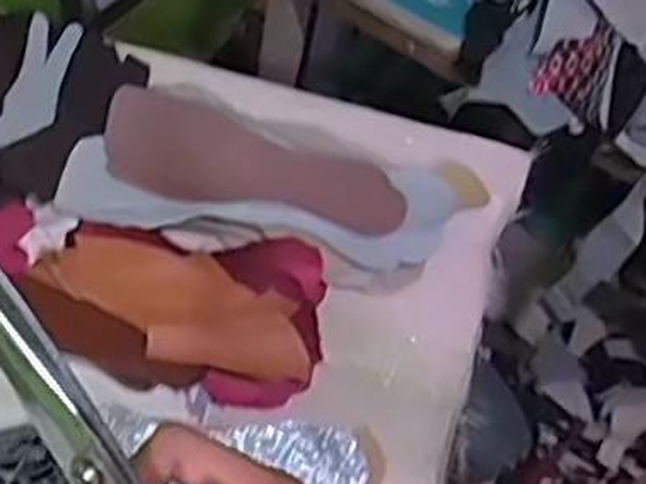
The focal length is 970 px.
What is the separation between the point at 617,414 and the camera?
1.58 meters

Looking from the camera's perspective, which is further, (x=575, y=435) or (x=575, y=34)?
(x=575, y=435)

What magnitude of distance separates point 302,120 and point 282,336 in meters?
0.22

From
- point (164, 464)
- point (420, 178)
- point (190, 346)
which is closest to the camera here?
point (164, 464)

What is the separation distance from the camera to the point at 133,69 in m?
0.85

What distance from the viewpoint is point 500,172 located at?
867 millimetres

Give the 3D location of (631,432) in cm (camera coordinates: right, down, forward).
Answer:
(47.5, 29.2, 156.7)

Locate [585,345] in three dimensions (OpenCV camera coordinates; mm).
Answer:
(443, 172, 1697)

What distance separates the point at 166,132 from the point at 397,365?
0.893 feet

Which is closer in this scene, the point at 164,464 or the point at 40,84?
the point at 164,464

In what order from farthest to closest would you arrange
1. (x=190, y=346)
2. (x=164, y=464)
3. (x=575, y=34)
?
(x=575, y=34) > (x=190, y=346) > (x=164, y=464)

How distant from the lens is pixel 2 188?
2.517ft

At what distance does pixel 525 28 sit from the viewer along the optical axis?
1075mm

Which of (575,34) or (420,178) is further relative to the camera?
(575,34)

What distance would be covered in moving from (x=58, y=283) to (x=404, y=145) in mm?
331

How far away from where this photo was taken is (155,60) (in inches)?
34.20

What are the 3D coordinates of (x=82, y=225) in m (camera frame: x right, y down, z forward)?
(-0.196, -0.013, 0.781)

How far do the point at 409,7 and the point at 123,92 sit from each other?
452 millimetres

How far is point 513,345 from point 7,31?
1.09 meters

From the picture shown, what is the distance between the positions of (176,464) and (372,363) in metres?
0.45

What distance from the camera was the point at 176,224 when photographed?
78.8 cm

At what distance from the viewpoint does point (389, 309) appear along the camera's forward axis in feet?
2.60

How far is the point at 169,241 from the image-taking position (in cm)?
79.1
